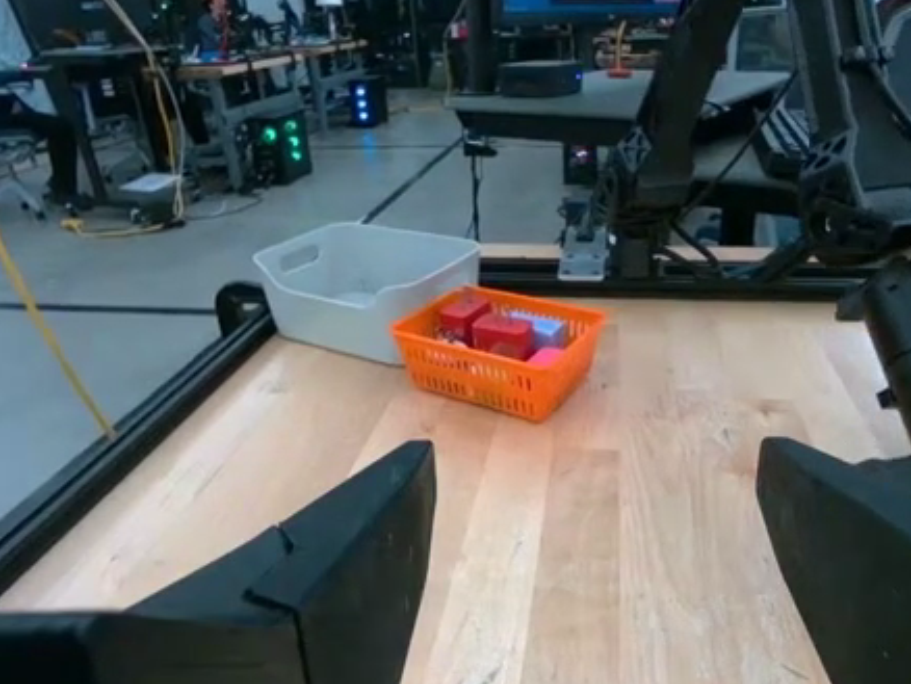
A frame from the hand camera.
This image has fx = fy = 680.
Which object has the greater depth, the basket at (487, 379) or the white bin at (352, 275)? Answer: the white bin
